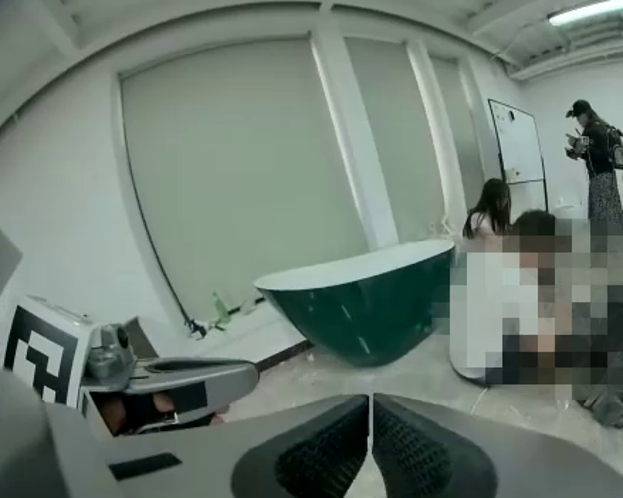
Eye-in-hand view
<question>Determine whether pixel (249, 294) is located at a distance greater than 9 feet from the camera.
A. No
B. Yes</question>
<answer>A.</answer>
<question>What's the camera's distance to pixel (389, 176)?
A. 9 feet
B. 6 feet
C. 14 feet
D. 21 feet</question>
<answer>B.</answer>
<question>What distance is pixel (278, 196) from the camera at?
A. 9 feet
B. 14 feet
C. 6 feet
D. 22 feet</question>
<answer>C.</answer>
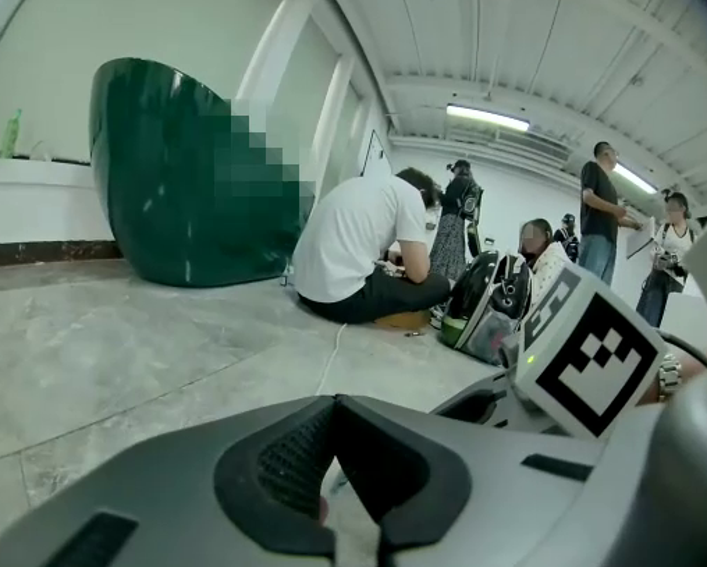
<question>Determine whether pixel (414, 188) is located at a distance greater than 5 feet from the camera.
A. Yes
B. No</question>
<answer>B.</answer>
<question>What's the camera's distance to pixel (345, 240)? No need to be exact.</question>
<answer>2 feet</answer>
<question>What distance is pixel (376, 155) from the camera at?
A. 8 feet
B. 4 feet</question>
<answer>A.</answer>
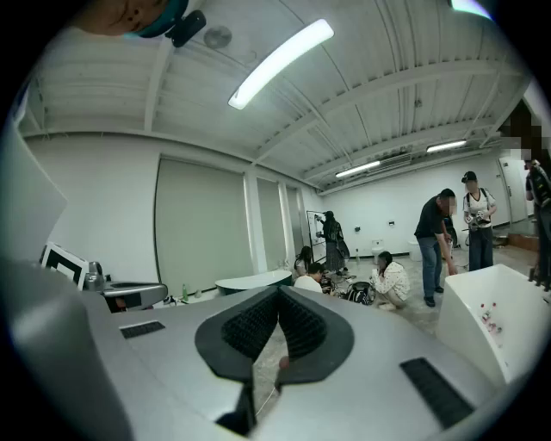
<question>Determine whether pixel (317, 145) is located at a distance greater than 20 feet from the camera.
A. No
B. Yes</question>
<answer>A.</answer>
<question>What's the camera's distance to pixel (196, 158)? No need to be exact.</question>
<answer>6 feet</answer>
<question>What distance is pixel (366, 148) from the camera at?
A. 8 feet
B. 29 feet
C. 15 feet
D. 4 feet</question>
<answer>A.</answer>
